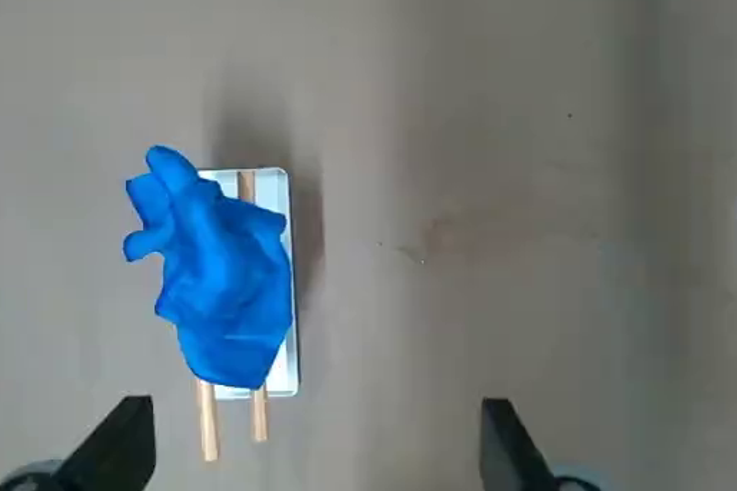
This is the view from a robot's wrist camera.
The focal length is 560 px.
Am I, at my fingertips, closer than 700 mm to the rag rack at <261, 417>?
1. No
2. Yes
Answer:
2
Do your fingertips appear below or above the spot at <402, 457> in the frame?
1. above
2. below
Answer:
1
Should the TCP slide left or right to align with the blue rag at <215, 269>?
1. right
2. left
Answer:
2
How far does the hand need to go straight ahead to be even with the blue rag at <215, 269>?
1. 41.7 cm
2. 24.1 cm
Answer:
2
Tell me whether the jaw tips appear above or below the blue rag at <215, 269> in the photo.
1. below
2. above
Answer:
1
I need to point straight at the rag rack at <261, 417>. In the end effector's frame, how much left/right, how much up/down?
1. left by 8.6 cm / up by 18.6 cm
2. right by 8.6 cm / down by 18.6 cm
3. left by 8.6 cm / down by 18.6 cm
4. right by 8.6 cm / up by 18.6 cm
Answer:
3
